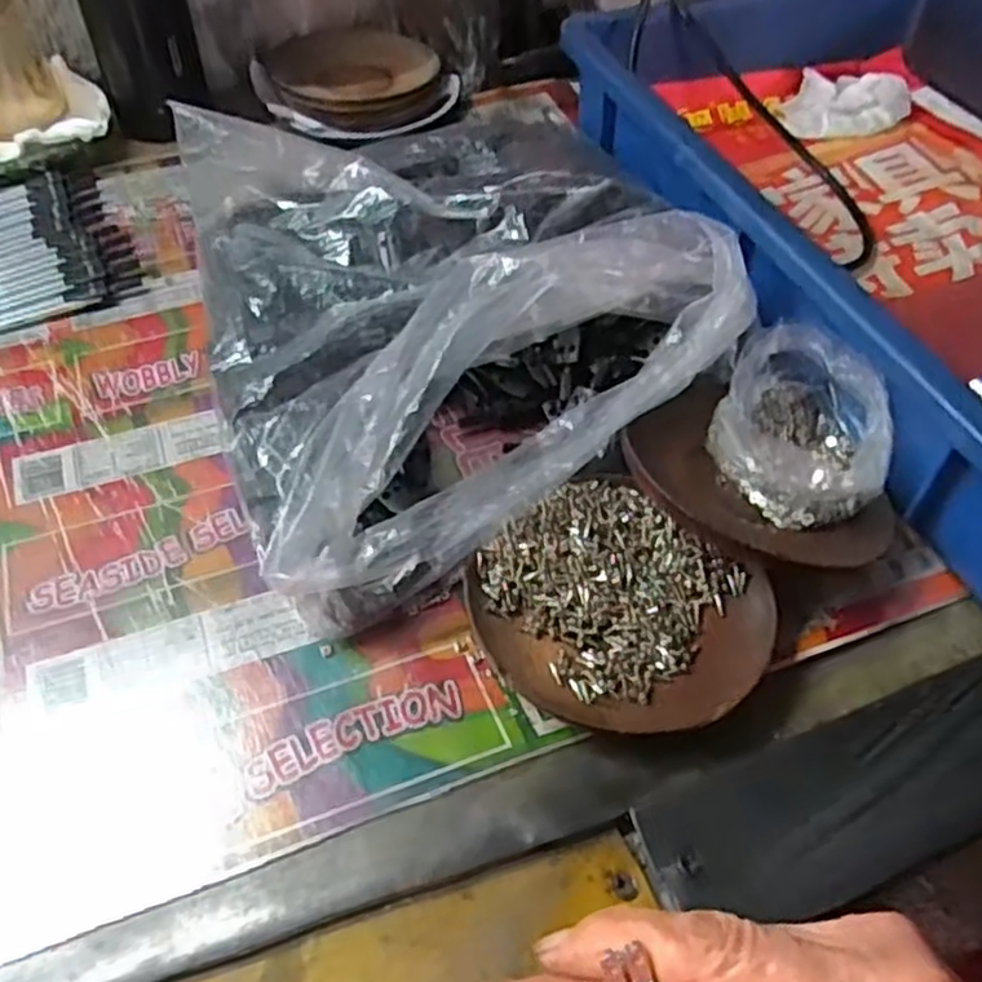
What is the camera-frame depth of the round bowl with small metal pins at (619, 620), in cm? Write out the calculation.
Opposite edges: (465, 605), (777, 605)
Physical size across the line of sight ≈ 12.0 cm
Size in the image = 777 - 465 = 312 px
Focal length ≈ 840 px
Distance = focal length * physical size / size in the image = 840 * 12.0 / 312 = 32.3 cm
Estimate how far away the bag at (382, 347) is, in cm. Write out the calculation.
Opposite edges: (205, 317), (754, 317)
Physical size across the line of sight ≈ 26.8 cm
Size in the image = 754 - 205 = 549 px
Distance = focal length * physical size / size in the image = 840 * 26.8 / 549 = 41.0 cm
